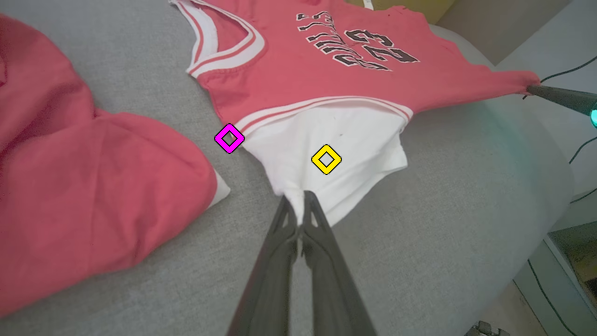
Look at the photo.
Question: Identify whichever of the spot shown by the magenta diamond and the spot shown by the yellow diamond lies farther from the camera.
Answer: the spot shown by the magenta diamond

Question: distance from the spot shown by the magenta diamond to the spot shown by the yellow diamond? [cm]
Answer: 9.0 cm

